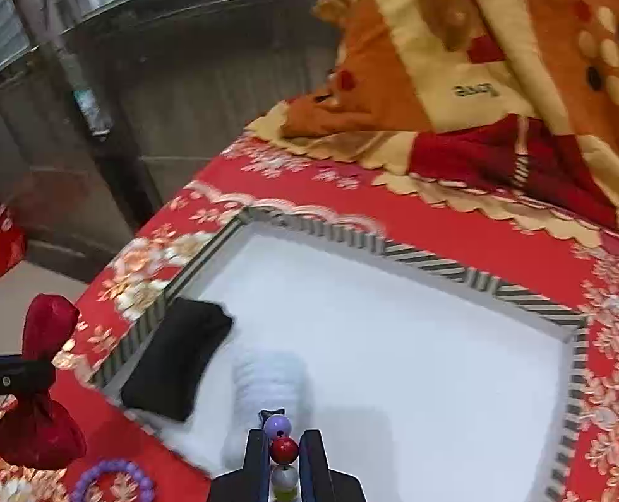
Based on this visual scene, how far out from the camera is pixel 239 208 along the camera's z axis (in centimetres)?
45.3

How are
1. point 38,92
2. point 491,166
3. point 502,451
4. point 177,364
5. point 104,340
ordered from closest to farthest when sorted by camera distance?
1. point 502,451
2. point 177,364
3. point 104,340
4. point 491,166
5. point 38,92

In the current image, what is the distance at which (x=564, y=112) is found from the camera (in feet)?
1.284

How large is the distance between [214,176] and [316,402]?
34.5 centimetres

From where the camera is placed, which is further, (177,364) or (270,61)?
(270,61)

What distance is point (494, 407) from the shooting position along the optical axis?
0.789ft

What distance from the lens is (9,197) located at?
5.774 feet

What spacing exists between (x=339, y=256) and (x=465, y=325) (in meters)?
0.132

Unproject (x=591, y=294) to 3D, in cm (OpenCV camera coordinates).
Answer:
(27.9, 2.4, 31.1)

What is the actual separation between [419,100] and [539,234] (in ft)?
0.780

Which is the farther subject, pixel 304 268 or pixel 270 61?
pixel 270 61

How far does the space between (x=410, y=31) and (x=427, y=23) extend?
0.089ft

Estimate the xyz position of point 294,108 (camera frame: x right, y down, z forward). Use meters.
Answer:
(-0.019, -0.220, 0.569)

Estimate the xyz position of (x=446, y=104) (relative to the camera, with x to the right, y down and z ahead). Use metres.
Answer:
(0.184, -0.206, 0.481)

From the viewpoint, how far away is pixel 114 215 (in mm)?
1283

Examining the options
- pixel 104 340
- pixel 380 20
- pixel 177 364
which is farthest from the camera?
pixel 380 20

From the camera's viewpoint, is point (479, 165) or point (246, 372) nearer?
point (246, 372)

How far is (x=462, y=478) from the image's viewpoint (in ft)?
0.677

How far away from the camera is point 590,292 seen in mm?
313

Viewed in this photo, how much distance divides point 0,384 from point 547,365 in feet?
1.198

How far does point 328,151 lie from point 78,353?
38.8 cm

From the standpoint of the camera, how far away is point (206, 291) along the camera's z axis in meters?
0.354

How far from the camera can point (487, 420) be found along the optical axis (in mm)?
234
